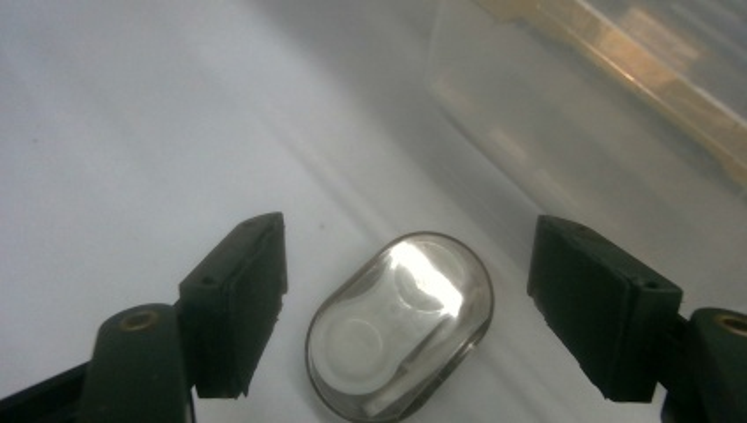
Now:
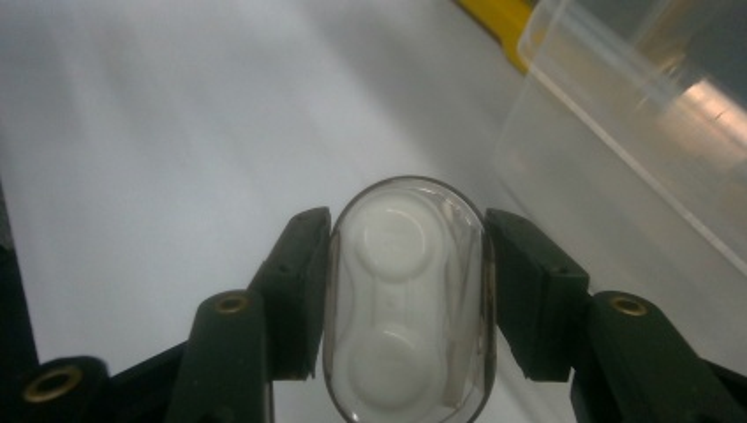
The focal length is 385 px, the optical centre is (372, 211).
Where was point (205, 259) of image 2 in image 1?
[76, 257]
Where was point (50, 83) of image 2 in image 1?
out of view
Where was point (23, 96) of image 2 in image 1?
out of view
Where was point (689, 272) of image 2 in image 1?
[658, 186]
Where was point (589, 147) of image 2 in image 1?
[537, 60]
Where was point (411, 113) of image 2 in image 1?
[326, 43]
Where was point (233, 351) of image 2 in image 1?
on the gripper
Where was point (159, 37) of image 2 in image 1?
out of view
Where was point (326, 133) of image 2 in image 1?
[222, 77]
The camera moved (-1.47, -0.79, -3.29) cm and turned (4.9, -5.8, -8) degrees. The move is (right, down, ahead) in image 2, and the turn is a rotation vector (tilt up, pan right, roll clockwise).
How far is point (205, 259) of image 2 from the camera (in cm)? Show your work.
In image 1: (76, 257)
Lens distortion: small
Without the rotation = (76, 257) rotated by (-4.9, 5.8, 8) degrees = (126, 250)
Disparity in x = 126 − 205 = -79 px
Pixels from centre = 126 − 372 = -246 px
Depth = (focal length × move right − pixels from centre × move ahead) ÷ disparity = (385 × (-1.47) − (-246) × (-3.29)) ÷ (-79) = (-565.95 − 809.34) ÷ (-79) = -1375.29 ÷ (-79) = 17.4 cm
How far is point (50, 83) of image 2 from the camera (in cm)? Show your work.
In image 1: out of view, so can't triangulate
Depth ≈ 21.8 cm
